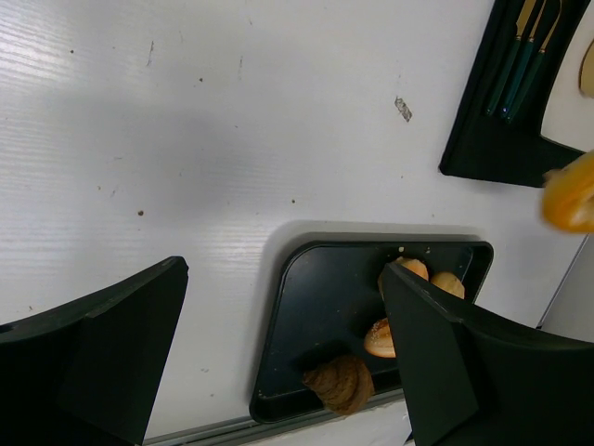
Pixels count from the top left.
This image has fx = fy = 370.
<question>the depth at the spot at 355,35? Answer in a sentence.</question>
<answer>It's about 30.9 centimeters away.</answer>
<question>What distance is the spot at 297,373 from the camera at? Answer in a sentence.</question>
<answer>The camera is 44.9 centimeters from the spot at 297,373.</answer>
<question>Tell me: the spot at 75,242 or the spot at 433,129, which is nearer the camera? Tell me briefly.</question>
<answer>Should be the spot at 75,242.</answer>
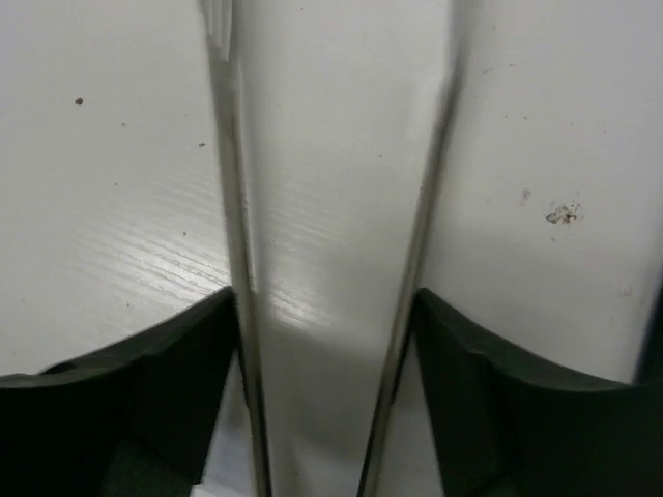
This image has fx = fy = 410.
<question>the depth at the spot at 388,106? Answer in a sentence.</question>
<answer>It's about 16.1 centimeters away.</answer>
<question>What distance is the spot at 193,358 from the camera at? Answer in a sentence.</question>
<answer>The camera is 10.4 centimeters from the spot at 193,358.</answer>
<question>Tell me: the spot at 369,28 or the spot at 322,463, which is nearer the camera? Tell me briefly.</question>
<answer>Should be the spot at 322,463.</answer>
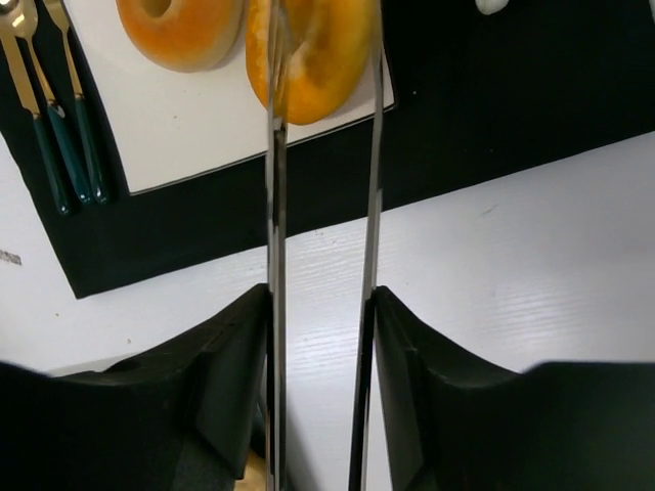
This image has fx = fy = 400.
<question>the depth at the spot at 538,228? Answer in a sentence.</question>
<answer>It's about 26.2 centimeters away.</answer>
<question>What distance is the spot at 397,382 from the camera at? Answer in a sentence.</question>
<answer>The camera is 9.4 centimeters from the spot at 397,382.</answer>
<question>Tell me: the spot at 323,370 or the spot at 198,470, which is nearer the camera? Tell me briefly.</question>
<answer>Should be the spot at 198,470.</answer>
